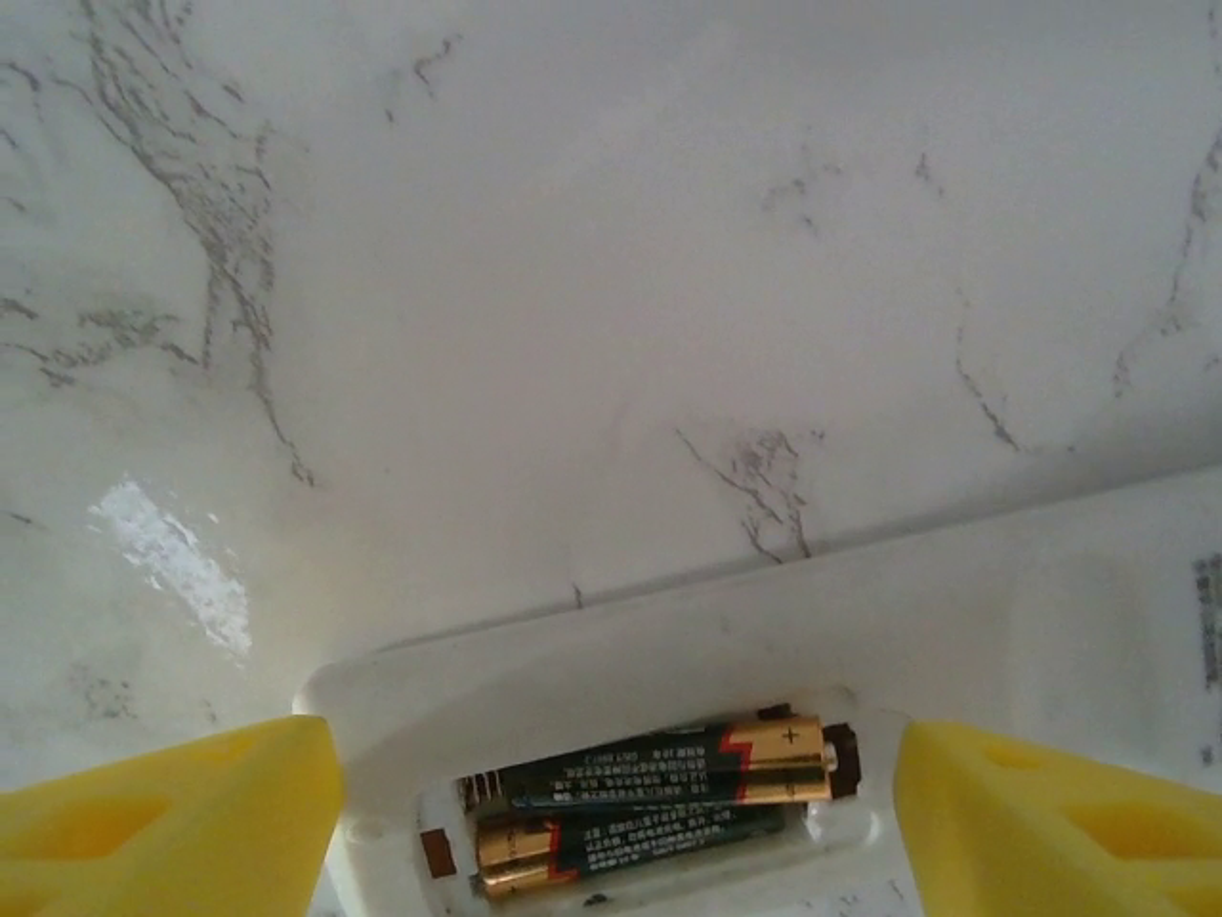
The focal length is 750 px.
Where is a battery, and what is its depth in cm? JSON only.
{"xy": [524, 854], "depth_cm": 10.1}
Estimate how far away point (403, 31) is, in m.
0.097
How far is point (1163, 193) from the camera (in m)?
0.117
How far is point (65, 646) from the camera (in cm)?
10.6
